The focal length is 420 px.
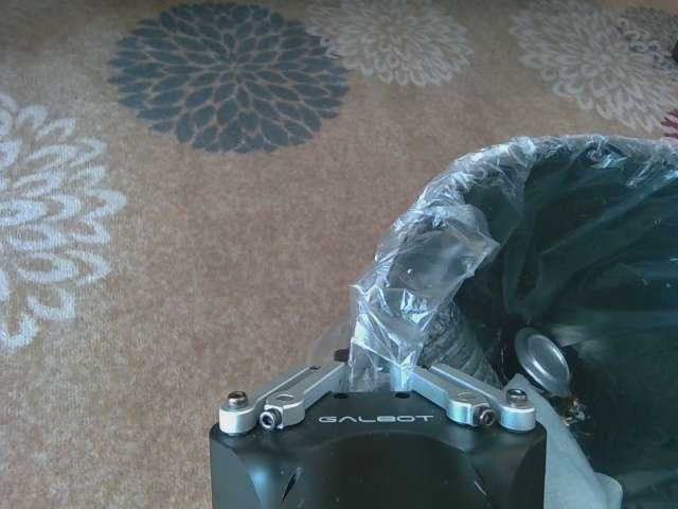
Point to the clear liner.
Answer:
(429, 249)

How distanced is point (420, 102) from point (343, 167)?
0.720ft

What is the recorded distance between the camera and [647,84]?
2.960 feet

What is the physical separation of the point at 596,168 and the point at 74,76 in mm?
700

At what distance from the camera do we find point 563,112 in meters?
0.793

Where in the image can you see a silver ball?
(542, 361)

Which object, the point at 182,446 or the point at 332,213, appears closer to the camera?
the point at 182,446

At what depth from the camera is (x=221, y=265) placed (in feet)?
1.671

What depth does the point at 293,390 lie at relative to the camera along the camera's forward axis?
137mm

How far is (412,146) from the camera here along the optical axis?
26.48 inches

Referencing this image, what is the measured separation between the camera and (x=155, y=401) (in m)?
0.421

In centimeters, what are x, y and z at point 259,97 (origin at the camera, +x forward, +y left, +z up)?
(66.4, 13.1, 26.2)

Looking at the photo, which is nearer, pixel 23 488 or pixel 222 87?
pixel 23 488

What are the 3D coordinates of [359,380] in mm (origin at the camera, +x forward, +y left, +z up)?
(160, -7, -46)

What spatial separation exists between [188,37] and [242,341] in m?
0.545

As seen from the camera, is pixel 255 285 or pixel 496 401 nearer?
pixel 496 401

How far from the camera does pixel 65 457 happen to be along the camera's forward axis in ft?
1.260

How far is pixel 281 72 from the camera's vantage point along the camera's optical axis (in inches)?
27.64

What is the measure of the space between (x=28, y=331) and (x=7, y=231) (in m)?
0.132
